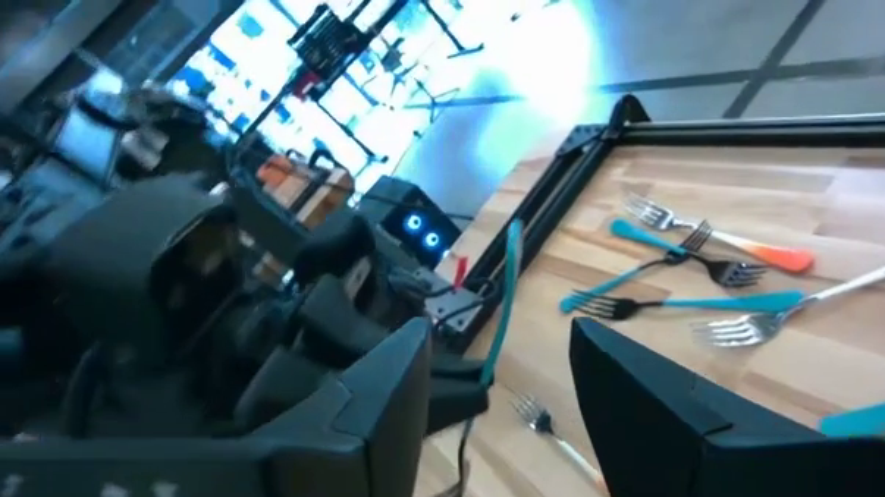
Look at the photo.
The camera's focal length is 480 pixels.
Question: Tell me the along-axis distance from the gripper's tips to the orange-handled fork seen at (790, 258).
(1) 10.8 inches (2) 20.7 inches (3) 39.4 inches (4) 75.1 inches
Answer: (1) 10.8 inches

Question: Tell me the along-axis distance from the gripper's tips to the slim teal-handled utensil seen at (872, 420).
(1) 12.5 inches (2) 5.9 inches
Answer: (2) 5.9 inches

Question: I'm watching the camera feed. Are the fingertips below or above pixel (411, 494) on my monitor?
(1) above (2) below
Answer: (1) above

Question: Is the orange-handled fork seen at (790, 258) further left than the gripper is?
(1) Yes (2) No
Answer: (2) No

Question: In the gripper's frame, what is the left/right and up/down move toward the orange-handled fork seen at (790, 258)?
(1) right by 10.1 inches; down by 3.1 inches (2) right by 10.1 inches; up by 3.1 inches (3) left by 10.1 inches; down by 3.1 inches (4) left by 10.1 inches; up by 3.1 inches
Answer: (1) right by 10.1 inches; down by 3.1 inches

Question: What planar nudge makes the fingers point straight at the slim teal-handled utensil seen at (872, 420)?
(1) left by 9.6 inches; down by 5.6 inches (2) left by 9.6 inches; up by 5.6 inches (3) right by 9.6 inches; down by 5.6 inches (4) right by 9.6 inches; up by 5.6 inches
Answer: (3) right by 9.6 inches; down by 5.6 inches

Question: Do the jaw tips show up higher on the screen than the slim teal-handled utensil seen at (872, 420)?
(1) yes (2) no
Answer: (1) yes

